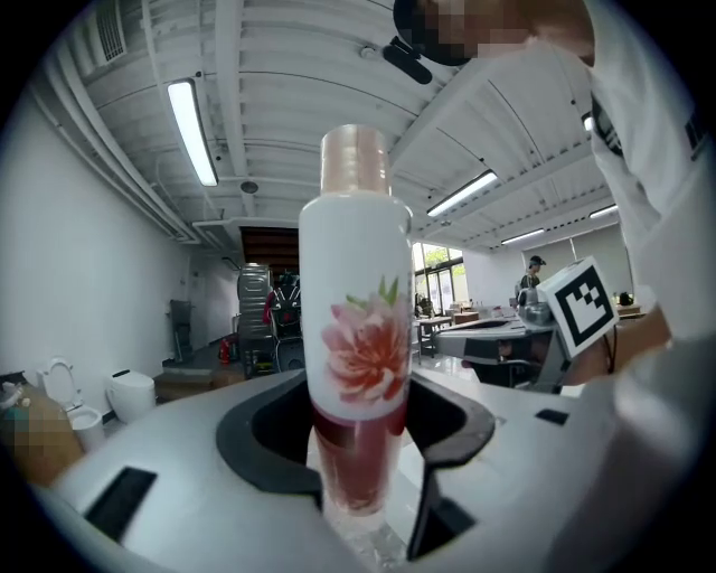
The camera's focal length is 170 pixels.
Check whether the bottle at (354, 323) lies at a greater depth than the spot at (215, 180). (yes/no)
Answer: no
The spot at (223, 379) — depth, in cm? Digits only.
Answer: 205.6
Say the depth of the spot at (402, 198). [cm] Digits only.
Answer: 281.6
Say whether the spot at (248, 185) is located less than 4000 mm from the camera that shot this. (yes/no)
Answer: yes
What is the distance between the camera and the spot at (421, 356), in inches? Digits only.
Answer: 143.8
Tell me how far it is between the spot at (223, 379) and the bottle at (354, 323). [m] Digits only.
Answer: 3.234
